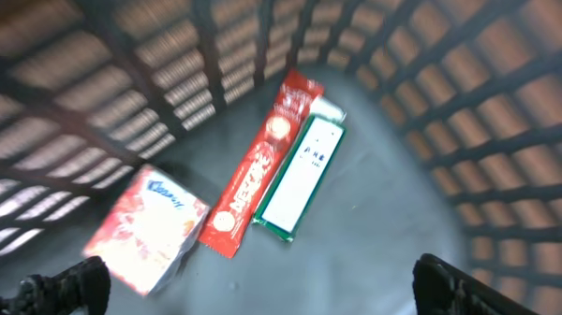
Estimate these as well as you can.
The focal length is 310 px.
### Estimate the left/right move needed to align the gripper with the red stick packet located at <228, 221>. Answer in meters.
left: 0.025

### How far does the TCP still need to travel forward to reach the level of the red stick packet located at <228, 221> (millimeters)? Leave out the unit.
113

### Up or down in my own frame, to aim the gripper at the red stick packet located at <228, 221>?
down

